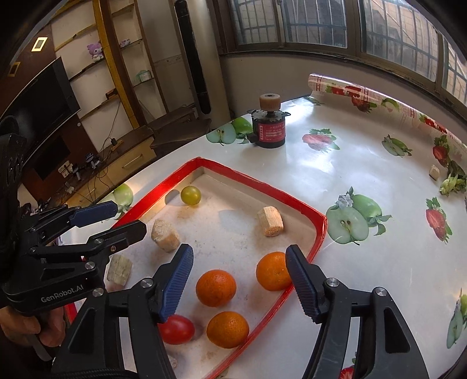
Using a camera frame where z increases straight out from the lens, is the z value of the beige corn-like chunk at (120, 265) smaller than that of the cork lid at (270, 101)?
yes
If the beige corn-like chunk at (120, 265) shifted slightly left in the frame, would the horizontal distance between the beige corn-like chunk at (120, 265) and the cork lid at (270, 101) shrink?
no
Assuming x increases rightward, does the beige corn-like chunk at (120, 265) have a smaller x-coordinate than the image's centre pixel?
yes
If you crop this photo a little at a time from the top edge, which of the beige corn-like chunk at (120, 265) or the cork lid at (270, 101) gets cut off first?
the cork lid
